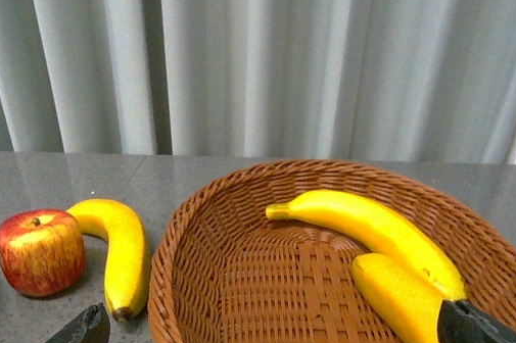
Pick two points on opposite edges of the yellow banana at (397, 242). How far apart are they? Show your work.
Real size ≈ 15.8 cm
Endpoints: (295, 198), (456, 268)
Apparent size = √((456 - 295)² + (268 - 198)²) = 176 px
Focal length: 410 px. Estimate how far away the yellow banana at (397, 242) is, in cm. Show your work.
Distance = focal length × real size / apparent size = 410 × 15.8 / 176 = 36.8 cm
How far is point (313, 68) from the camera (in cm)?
60.0
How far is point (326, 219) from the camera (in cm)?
39.4
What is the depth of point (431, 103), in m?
0.60
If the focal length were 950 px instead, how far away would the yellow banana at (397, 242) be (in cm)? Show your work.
Distance = focal length × real size / apparent size = 950 × 15.8 / 176 = 85.3 cm
